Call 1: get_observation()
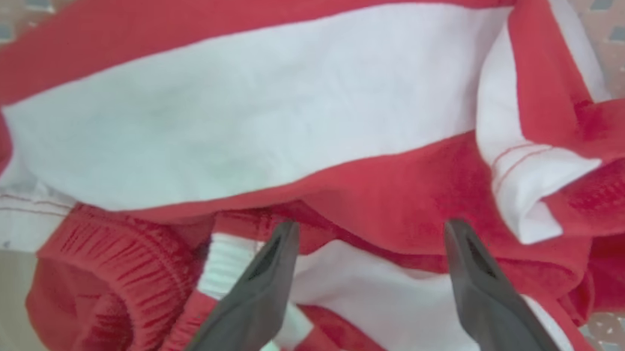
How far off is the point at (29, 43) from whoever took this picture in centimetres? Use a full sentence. The point at (29, 43) appears at a camera distance of 11.3 cm.
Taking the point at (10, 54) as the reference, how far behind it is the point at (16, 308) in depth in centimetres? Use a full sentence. Compared with the point at (10, 54), the point at (16, 308) is farther from the lens by 5.5 cm.
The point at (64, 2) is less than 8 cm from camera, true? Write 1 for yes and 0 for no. 0
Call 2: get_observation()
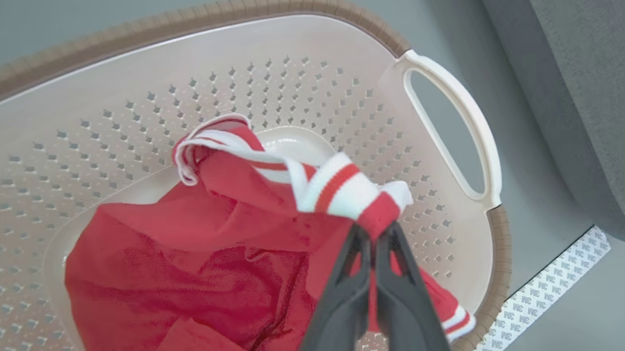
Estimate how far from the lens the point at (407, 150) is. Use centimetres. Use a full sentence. From where the picture was taken, the point at (407, 150) is about 23.6 cm away.
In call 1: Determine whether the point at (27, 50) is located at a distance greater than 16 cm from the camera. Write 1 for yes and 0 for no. 0
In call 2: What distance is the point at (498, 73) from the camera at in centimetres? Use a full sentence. The distance between the lens and the point at (498, 73) is 37.6 cm.
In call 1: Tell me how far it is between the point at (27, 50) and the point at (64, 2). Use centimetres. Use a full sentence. The point at (27, 50) and the point at (64, 2) are 1.7 cm apart.
